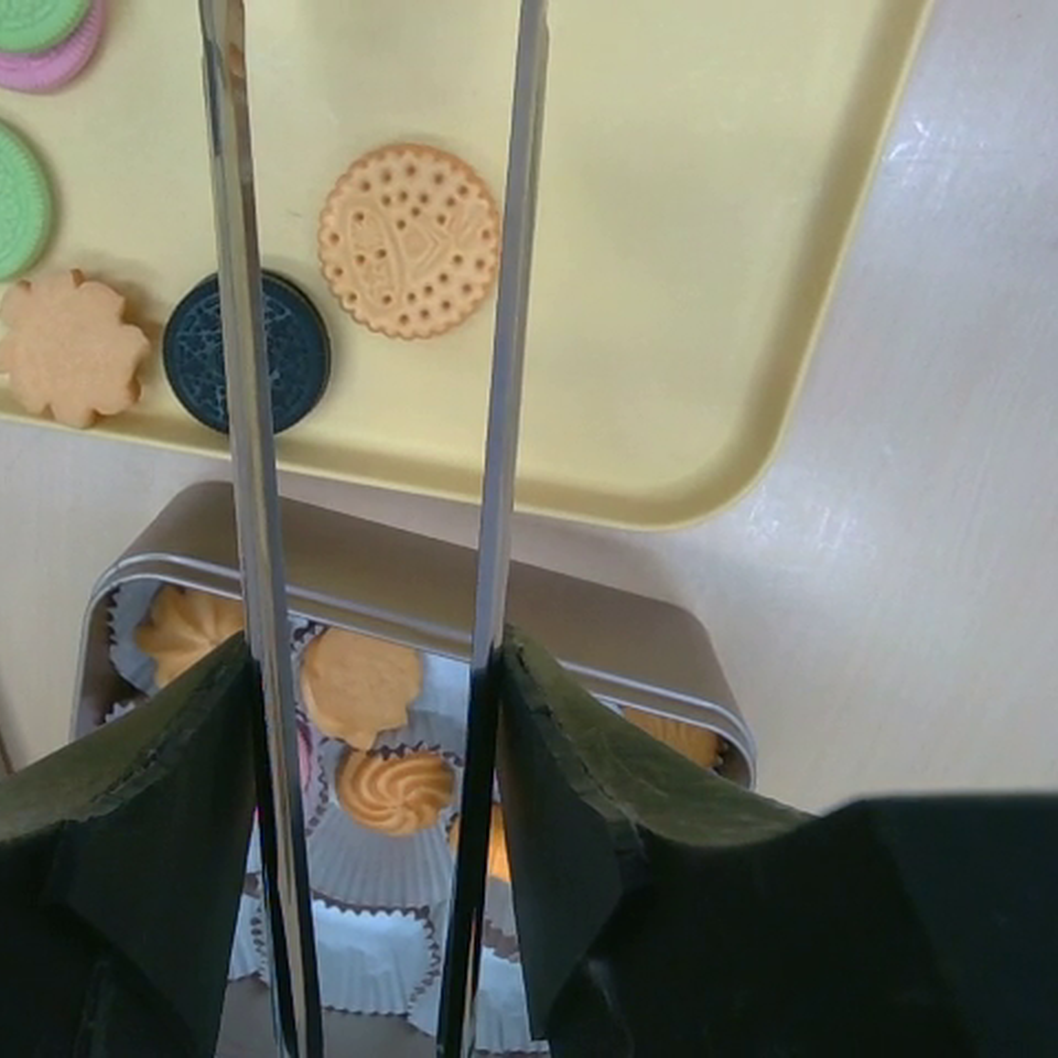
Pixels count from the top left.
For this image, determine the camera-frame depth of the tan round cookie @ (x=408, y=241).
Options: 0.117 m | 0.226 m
0.226 m
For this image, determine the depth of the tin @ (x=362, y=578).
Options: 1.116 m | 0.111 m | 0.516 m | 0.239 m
0.239 m
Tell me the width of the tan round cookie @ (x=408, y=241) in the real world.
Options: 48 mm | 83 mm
48 mm
